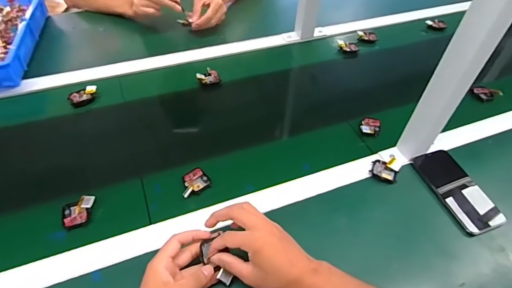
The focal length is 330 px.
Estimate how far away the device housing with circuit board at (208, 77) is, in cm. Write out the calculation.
Endpoints: (196, 76), (219, 76)
True size ≈ 5.3 cm
Size in the image = 219 − 196 = 23 px
Depth = focal length × true size ÷ size in the image = 330 × 5.3 ÷ 23 = 76.0 cm
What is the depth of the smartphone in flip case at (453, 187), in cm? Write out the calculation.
Endpoints: (425, 154), (490, 229)
True size ≈ 17.3 cm
Size in the image = √((490 − 425)² + (229 − 154)²) = 99 px
Depth = focal length × true size ÷ size in the image = 330 × 17.3 ÷ 99 = 57.7 cm
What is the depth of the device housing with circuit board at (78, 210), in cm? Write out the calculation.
Endpoints: (61, 219), (95, 200)
True size ≈ 6.0 cm
Size in the image = √((95 − 61)² + (219 − 200)²) = 39 px
Depth = focal length × true size ÷ size in the image = 330 × 6.0 ÷ 39 = 50.8 cm
